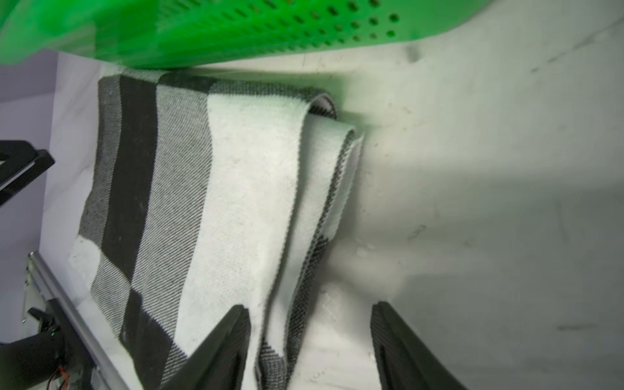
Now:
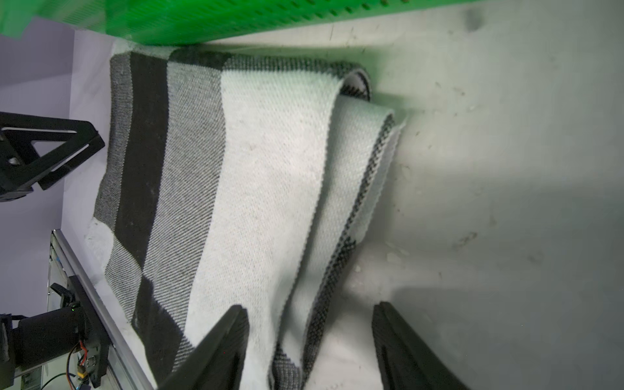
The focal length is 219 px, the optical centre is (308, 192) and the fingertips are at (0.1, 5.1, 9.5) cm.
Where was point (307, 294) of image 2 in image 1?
[287, 288]
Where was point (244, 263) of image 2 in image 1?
[231, 267]
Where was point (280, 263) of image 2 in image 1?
[264, 263]
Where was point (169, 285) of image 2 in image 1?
[159, 295]
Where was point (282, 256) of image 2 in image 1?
[265, 257]
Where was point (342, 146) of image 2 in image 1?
[312, 157]
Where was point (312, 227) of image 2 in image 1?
[290, 227]
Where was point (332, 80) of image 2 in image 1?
[301, 103]
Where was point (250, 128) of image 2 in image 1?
[234, 144]
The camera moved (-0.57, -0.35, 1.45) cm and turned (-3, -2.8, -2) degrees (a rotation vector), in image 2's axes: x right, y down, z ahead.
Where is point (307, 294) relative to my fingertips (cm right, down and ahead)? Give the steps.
In image 1: (287, 288)
Lens distortion: small
Corrected for the turn = (287, 288) rotated by (3, 2.8, 2) degrees = (295, 274)
Disparity in y = 274 - 294 = -20 px
Pixels from centre = 274 - 192 = 82 px
Depth = (focal length × move down - pixels from centre × move ahead) / disparity = (219 × (-0.35) - 82 × 1.45) / (-20) = (-76.65 - 118.9) / (-20) = -195.55 / (-20) = 9.8 cm
Right of the camera ≈ -0.1 cm
Down from the camera ≈ 4.3 cm
Offset = (right, down, depth) - fingertips = (-0.1, 4.3, 9.8) - (0.1, 5.1, 9.5) = (-0.2, -0.8, 0.3) cm
Between the fingers? maybe
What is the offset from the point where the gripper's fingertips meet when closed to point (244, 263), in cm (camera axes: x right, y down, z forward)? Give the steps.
In image 1: (231, 267)
Lens distortion: small
Corrected for the turn = (231, 267) rotated by (3, 2.8, 2) degrees = (242, 251)
Disparity in y = 251 - 263 = -12 px
Pixels from centre = 251 - 192 = 59 px
Depth = (focal length × move down - pixels from centre × move ahead) / disparity = (219 × (-0.35) - 59 × 1.45) / (-12) = (-76.65 - 85.55) / (-12) = -162.2 / (-12) = 13.5 cm
Right of the camera ≈ -3.9 cm
Down from the camera ≈ 4.1 cm
Offset = (right, down, depth) - fingertips = (-3.9, 4.1, 13.5) - (0.1, 5.1, 9.5) = (-4.0, -1.0, 4.0) cm
Between the fingers? no
